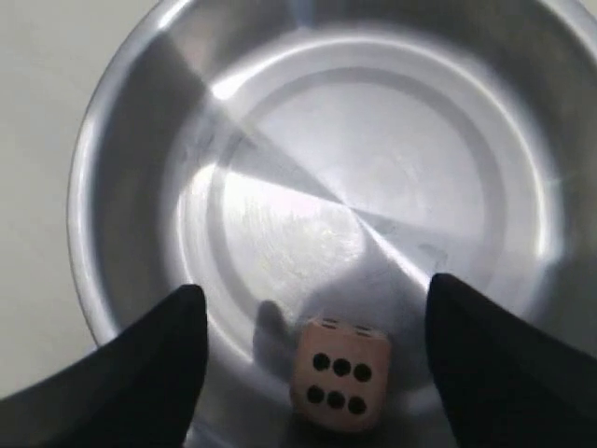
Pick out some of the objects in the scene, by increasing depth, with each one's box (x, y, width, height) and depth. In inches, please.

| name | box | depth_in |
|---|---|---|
| orange dice | [291, 318, 100, 115] | 5.4 |
| silver metal bowl | [68, 0, 529, 448] | 7.3 |

